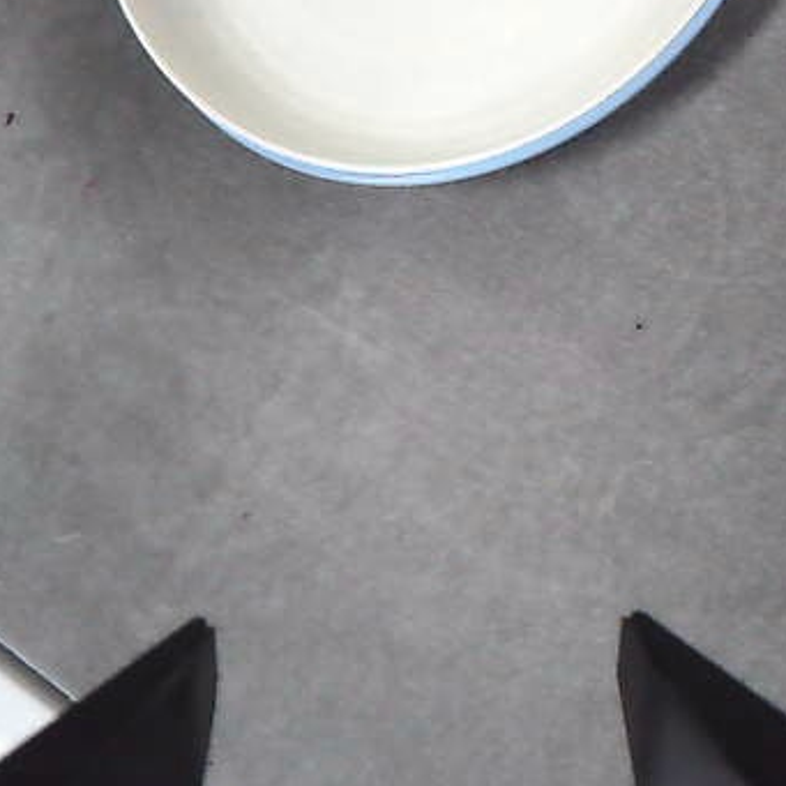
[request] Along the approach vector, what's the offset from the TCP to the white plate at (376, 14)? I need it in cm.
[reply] approximately 23.5 centimeters
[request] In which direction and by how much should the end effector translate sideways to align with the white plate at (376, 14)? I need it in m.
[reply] left: 0.011 meters
